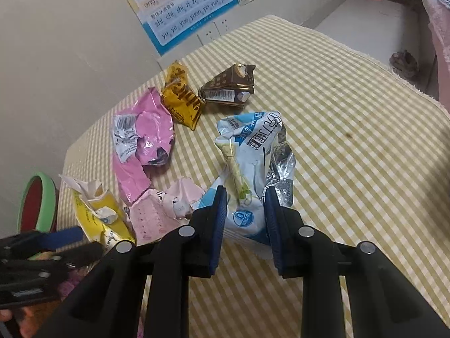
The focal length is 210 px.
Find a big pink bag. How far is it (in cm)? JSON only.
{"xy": [144, 145], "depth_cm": 20.6}
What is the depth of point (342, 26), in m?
1.126
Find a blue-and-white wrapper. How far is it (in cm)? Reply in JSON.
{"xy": [256, 165], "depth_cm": 13.1}
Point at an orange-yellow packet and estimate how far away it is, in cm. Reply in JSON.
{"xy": [181, 99], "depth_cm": 23.4}
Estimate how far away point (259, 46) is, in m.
0.313
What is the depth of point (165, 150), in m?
0.212
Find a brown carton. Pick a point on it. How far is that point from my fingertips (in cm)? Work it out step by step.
Where the fingertips would meet: pixel (245, 199), depth ≈ 12.9 cm
Brown carton: pixel (229, 88), depth ≈ 21.4 cm
Forward = object depth - fingertip depth = 21.4 - 12.9 = 8.5 cm
Right of the fingertips ≈ -1.7 cm
Down from the fingertips ≈ -9.5 cm
Total distance = √(forward² + right² + down²) = √(8.5² + (-1.7)² + (-9.5)²) = 12.9 cm
